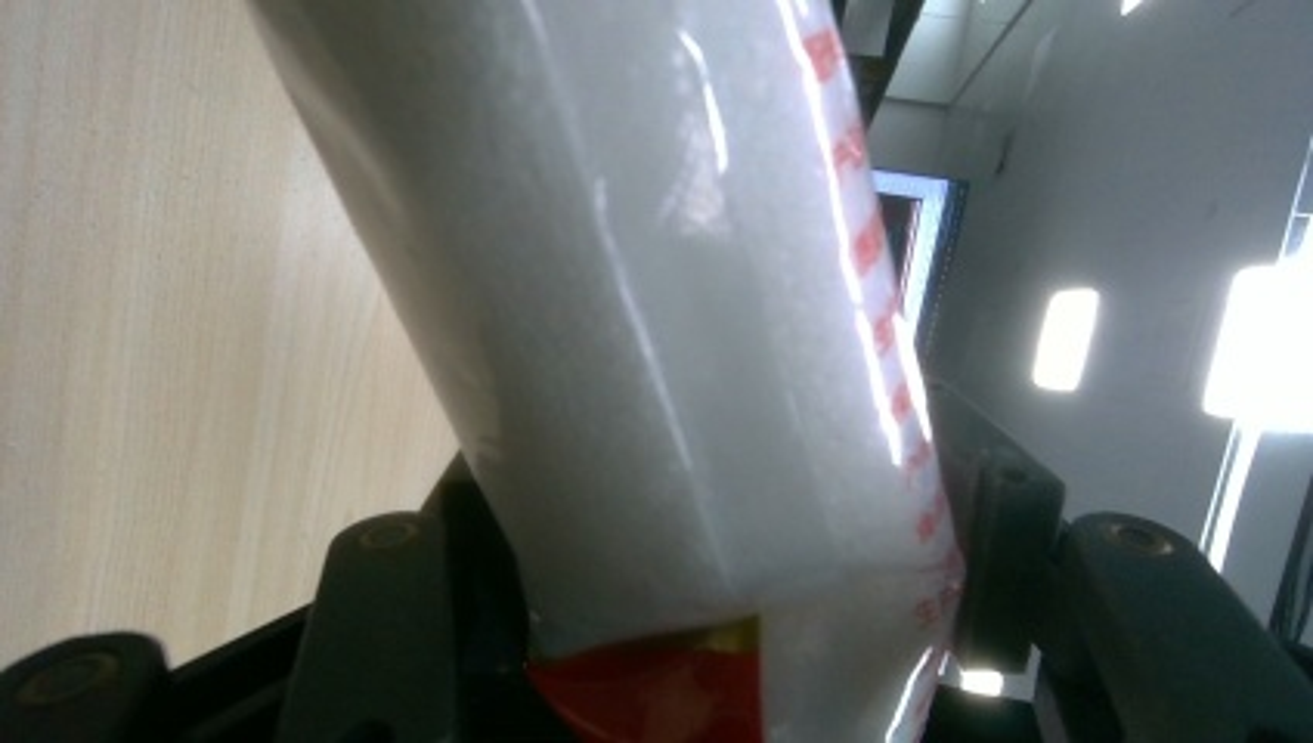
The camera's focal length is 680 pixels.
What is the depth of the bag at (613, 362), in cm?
6.7
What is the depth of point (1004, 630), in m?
0.074
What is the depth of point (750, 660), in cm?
7.0
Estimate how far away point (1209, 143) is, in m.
2.512
